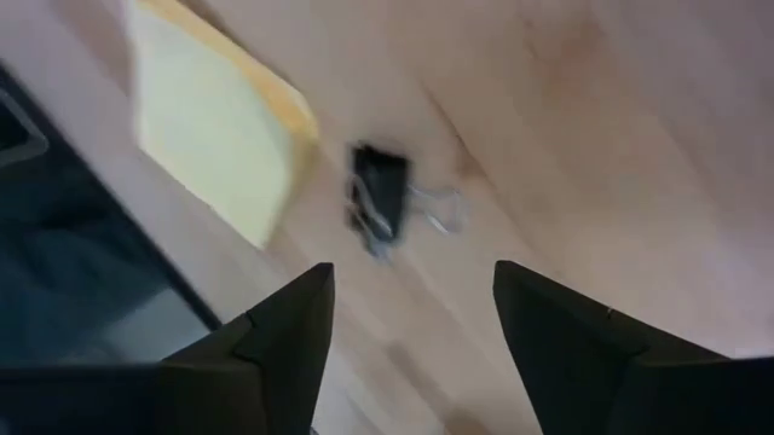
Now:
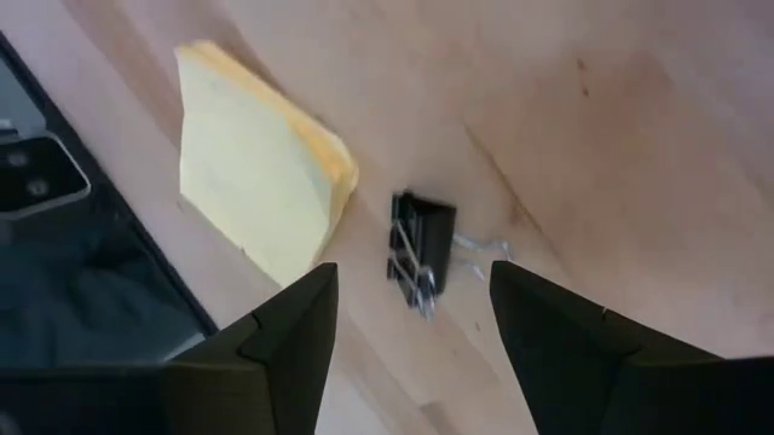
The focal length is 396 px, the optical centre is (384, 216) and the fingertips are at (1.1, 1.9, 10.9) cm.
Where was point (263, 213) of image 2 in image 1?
[224, 167]
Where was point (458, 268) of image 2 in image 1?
[413, 217]
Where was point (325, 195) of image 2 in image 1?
[286, 148]
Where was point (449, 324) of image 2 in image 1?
[406, 270]
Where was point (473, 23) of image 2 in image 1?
out of view
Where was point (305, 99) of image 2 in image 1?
[263, 53]
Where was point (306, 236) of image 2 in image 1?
[266, 188]
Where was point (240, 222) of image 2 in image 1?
[202, 176]
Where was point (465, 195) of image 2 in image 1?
[418, 147]
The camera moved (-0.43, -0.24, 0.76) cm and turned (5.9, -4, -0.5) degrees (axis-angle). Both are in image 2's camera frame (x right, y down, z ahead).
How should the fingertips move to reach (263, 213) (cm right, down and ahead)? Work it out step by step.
In image 1: (224, 167)
Lens distortion: small
Corrected for the turn = (224, 167) rotated by (-5.9, 4, 0.5) degrees = (257, 208)
Shift in x = 257 - 263 = -6 px, too small to triangulate
Depth by eye ≈ 15.7 cm
Right of the camera = (x - centre x) × depth / focal length = (263 - 384) × 15.7 / 396 = -4.8 cm
Down from the camera = (y - centre y) × depth / focal length = (213 - 216) × 15.7 / 396 = -0.1 cm
Offset = (right, down, depth) - fingertips = (-4.8, -0.1, 15.7) - (1.1, 1.9, 10.9) = (-5.9, -2.0, 4.8) cm
Between the fingers? no
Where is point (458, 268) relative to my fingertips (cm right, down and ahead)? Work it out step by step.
In image 1: (413, 217)
Lens distortion: small
Corrected for the turn = (413, 217) rotated by (-5.9, 4, 0.5) degrees = (441, 258)
Shift in x = 441 - 458 = -17 px
Pixels from centre = 441 - 384 = 57 px
Depth = (focal length × move right - pixels from centre × move ahead) / shift = (396 × (-0.43) - 57 × 0.76) / (-17) = (-170.28 - 43.32) / (-17) = -213.6 / (-17) = 12.6 cm
Right of the camera = (x - centre x) × depth / focal length = (458 - 384) × 12.6 / 396 = 2.4 cm
Down from the camera = (y - centre y) × depth / focal length = (268 - 216) × 12.6 / 396 = 1.7 cm
Offset = (right, down, depth) - fingertips = (2.4, 1.7, 12.6) - (1.1, 1.9, 10.9) = (1.3, -0.2, 1.7) cm
Between the fingers? no
